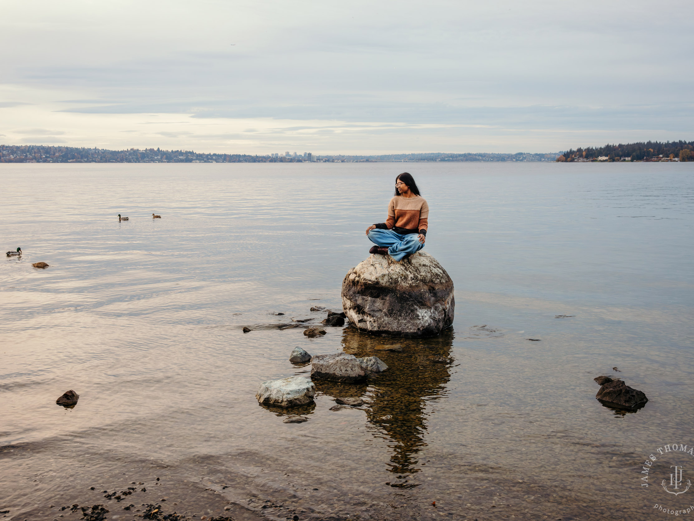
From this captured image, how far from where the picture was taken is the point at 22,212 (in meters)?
46.3

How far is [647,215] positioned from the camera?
43.2 metres

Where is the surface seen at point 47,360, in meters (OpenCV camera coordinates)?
(-6.03, 2.01, 11.06)

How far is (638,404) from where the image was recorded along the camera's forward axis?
30.5 feet

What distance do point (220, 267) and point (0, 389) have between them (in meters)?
13.1

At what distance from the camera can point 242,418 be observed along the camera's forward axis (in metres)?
8.59

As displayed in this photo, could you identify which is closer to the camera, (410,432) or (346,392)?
(410,432)

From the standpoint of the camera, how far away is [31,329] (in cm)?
1309

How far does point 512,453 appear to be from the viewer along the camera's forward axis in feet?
25.0

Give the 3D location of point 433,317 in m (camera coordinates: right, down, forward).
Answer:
(2.02, 1.33, 13.14)

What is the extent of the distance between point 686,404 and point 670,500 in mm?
3291

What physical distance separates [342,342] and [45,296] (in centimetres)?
996

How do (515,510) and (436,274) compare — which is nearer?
(515,510)

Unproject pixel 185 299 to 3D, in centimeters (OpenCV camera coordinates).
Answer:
(-489, 117, 1676)

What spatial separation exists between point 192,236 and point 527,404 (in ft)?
84.3

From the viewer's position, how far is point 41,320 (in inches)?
548

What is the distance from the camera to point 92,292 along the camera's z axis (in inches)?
681

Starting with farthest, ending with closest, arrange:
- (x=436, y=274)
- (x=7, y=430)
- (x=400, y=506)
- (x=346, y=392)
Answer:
(x=436, y=274)
(x=346, y=392)
(x=7, y=430)
(x=400, y=506)

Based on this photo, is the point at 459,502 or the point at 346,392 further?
the point at 346,392

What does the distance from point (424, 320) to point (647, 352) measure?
475 cm

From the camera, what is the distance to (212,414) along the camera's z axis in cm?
868

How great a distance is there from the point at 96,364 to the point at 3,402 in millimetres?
2039

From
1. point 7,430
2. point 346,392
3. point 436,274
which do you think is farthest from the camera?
point 436,274
